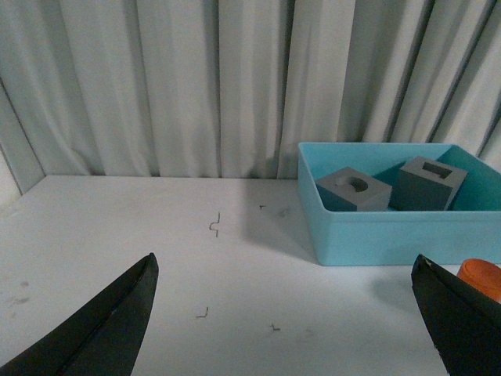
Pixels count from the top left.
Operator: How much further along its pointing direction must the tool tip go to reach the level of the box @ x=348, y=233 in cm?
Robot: 26.1
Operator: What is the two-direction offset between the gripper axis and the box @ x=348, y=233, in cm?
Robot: right 12.5; down 18.9
